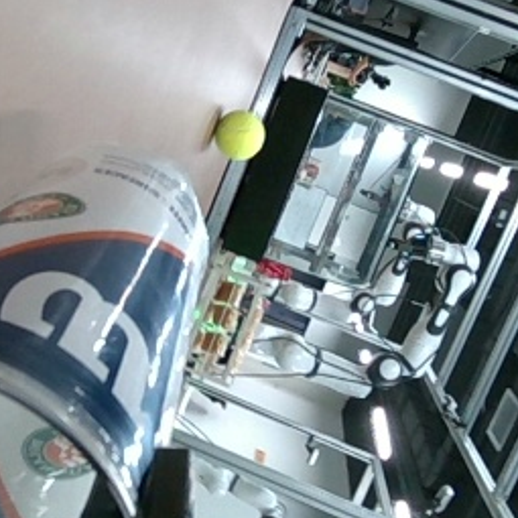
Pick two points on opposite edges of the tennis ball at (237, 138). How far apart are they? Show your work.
Actual span: about 6.9 cm
Endpoints: (228, 157), (251, 112)
Span in the image = sqrt((251 - 228)^2 + (157 - 112)^2) = 51 px
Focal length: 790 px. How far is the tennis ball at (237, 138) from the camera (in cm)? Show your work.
Depth = focal length * actual span / span in the image = 790 * 6.9 / 51 = 106.9 cm
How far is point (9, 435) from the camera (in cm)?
19.9
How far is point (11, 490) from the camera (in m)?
0.190
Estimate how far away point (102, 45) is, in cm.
41.6
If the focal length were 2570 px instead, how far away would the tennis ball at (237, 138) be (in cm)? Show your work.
Depth = focal length * actual span / span in the image = 2570 * 6.9 / 51 = 347.7 cm
